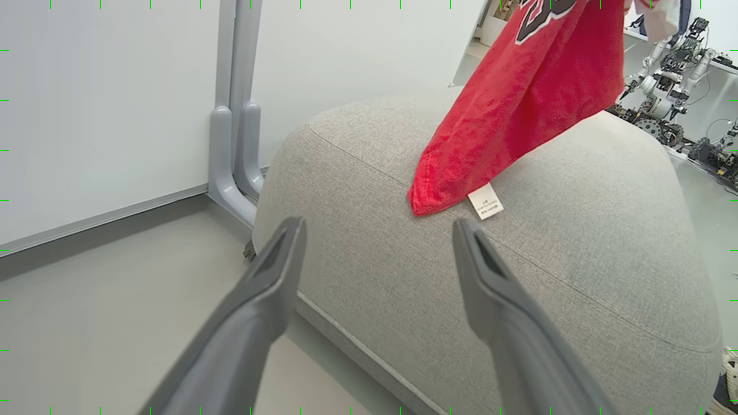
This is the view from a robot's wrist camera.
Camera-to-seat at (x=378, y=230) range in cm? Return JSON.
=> {"result_cm": 41.7}
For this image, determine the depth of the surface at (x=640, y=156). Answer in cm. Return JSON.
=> {"result_cm": 67.6}
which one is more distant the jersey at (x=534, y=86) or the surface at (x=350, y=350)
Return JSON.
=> {"result": "surface at (x=350, y=350)"}
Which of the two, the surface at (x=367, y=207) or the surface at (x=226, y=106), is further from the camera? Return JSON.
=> {"result": "surface at (x=226, y=106)"}
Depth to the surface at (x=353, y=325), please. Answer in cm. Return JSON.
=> {"result_cm": 47.0}
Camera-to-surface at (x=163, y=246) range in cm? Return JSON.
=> {"result_cm": 68.6}
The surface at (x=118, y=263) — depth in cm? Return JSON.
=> {"result_cm": 62.3}
